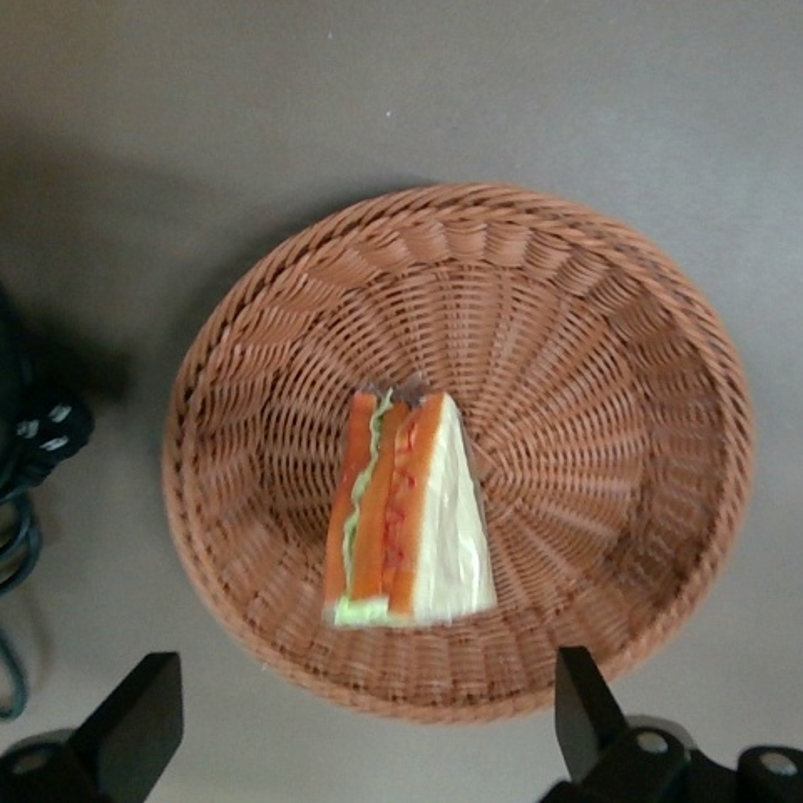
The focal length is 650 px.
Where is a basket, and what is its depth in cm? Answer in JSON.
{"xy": [608, 335], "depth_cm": 34.3}
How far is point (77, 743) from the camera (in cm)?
10.8
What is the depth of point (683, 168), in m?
0.328
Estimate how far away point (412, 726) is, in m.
0.435
